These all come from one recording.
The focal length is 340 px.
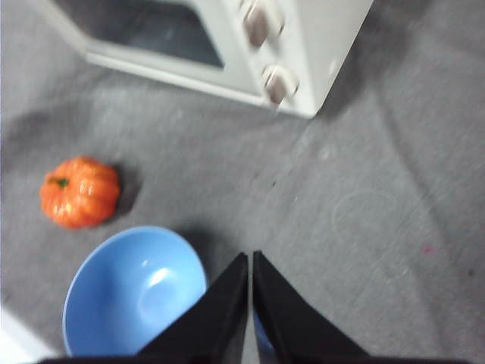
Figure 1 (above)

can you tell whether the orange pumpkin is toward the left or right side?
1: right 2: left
2
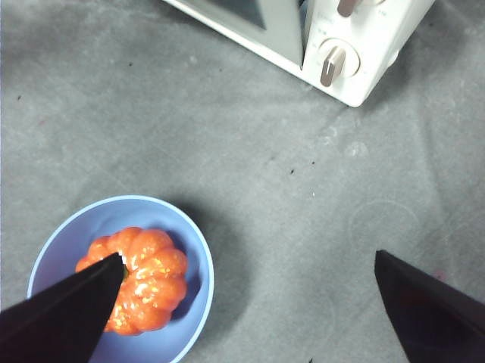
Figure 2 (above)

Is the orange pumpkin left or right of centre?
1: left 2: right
1
